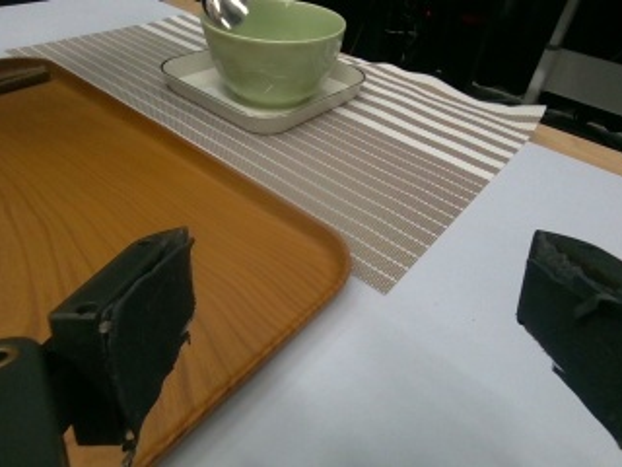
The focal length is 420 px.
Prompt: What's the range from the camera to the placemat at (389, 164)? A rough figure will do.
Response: Approx. 13 in

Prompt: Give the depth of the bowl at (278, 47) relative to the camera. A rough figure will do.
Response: Approx. 12 in

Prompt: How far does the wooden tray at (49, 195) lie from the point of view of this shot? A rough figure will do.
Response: Approx. 10 in

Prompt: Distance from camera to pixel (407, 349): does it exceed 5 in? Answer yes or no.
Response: Yes

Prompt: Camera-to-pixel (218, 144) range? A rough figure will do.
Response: Approx. 13 in

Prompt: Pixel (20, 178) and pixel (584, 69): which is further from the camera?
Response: Pixel (584, 69)

